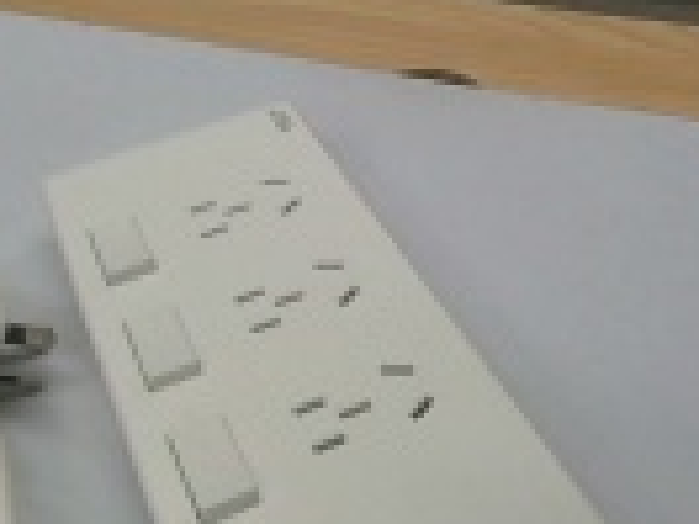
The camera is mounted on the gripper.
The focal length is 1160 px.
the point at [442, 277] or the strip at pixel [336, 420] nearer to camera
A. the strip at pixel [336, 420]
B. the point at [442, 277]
A.

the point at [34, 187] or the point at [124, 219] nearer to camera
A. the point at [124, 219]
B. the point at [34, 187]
A.

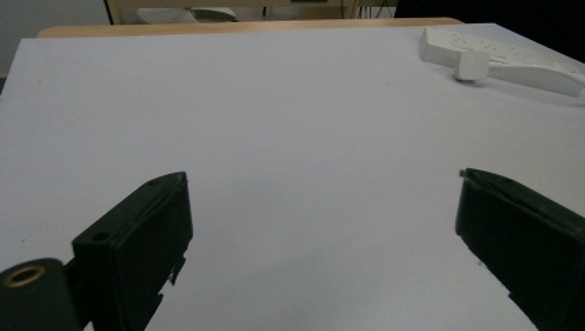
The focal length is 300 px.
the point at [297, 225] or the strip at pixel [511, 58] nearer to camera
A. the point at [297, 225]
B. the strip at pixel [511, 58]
A.

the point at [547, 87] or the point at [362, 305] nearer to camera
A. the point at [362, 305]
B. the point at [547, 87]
A.

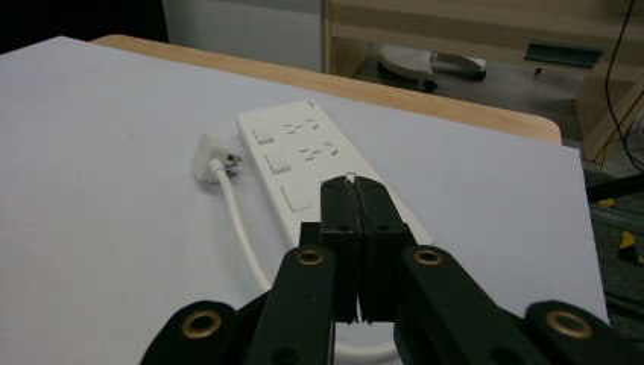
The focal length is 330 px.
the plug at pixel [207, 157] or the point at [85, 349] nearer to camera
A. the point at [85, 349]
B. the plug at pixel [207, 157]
A.

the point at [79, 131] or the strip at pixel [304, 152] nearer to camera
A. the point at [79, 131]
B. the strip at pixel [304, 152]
B.

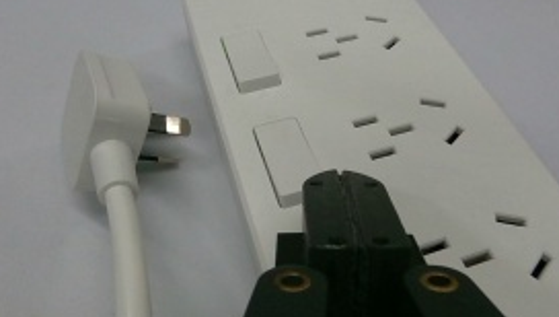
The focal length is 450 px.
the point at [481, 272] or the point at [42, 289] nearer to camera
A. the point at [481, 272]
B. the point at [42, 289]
A.

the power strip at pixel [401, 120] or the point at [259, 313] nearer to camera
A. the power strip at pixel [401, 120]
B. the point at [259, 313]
B.

